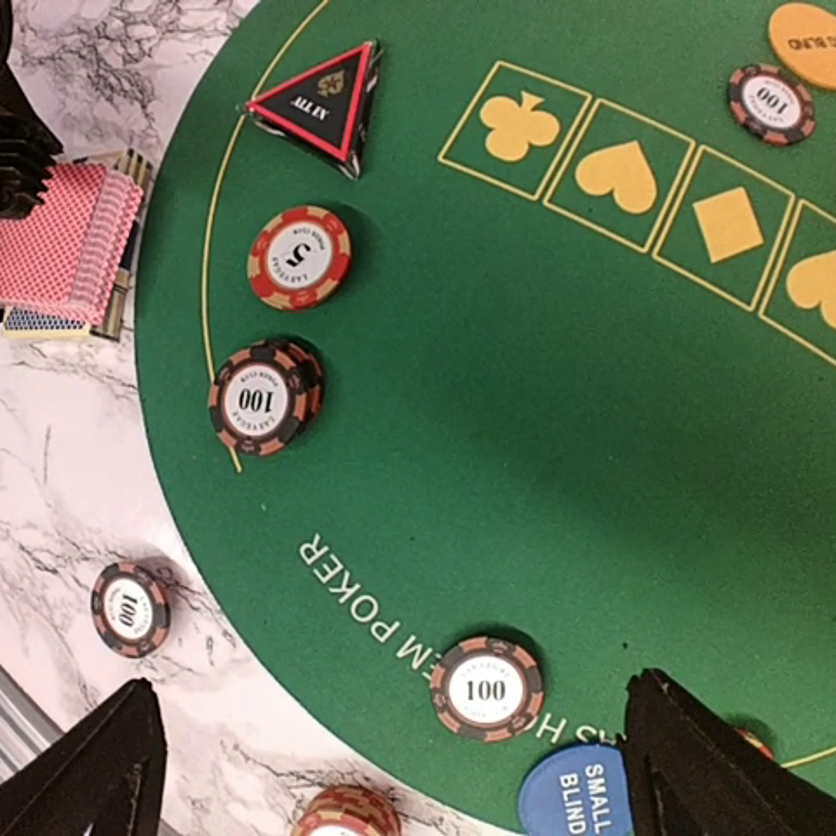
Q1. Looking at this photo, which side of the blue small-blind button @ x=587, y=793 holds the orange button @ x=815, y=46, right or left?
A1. Right.

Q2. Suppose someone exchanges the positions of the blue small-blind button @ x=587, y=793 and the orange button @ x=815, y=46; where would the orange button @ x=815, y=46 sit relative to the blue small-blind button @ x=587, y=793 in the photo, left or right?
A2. Left.

